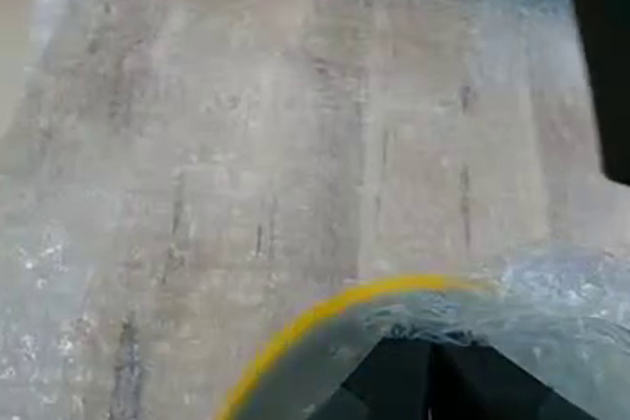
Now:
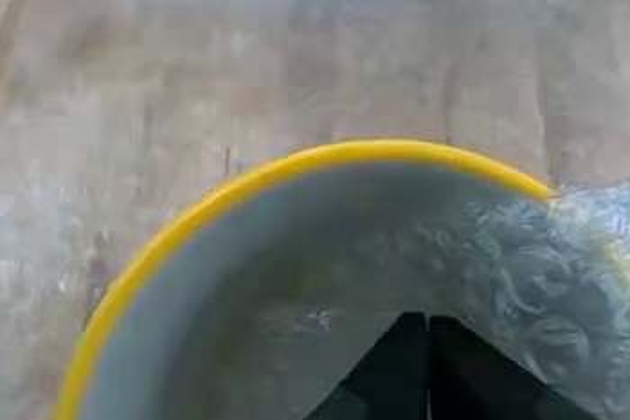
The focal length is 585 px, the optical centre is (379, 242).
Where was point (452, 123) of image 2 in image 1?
[466, 218]
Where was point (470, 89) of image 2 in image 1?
[482, 186]
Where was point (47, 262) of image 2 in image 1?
[72, 336]
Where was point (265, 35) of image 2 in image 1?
[293, 114]
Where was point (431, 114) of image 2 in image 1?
[446, 208]
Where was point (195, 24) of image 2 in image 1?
[226, 96]
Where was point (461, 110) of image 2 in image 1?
[474, 207]
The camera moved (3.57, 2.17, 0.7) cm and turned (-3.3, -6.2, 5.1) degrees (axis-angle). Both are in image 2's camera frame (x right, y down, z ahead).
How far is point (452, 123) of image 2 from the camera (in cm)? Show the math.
Match in image 1: (466, 218)
Lens distortion: small
Without the rotation = (466, 218) rotated by (3.3, 6.2, -5.1) degrees = (528, 173)
Parallax in x = 528 - 452 = 76 px
Pixels from centre = 528 - 379 = 149 px
Depth = (focal length * move right - pixels from centre * move ahead) / parallax = (585 * 3.57 - 149 * 0.7) / 76 = (2088.45 - 104.3) / 76 = 1984.15 / 76 = 26.1 cm
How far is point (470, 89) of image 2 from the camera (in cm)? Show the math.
Match in image 1: (482, 186)
Lens distortion: small
Without the rotation = (482, 186) rotated by (3.3, 6.2, -5.1) degrees = (543, 138)
Parallax in x = 543 - 470 = 73 px
Pixels from centre = 543 - 379 = 164 px
Depth = (focal length * move right - pixels from centre * move ahead) / parallax = (585 * 3.57 - 164 * 0.7) / 73 = (2088.45 - 114.8) / 73 = 1973.65 / 73 = 27.0 cm
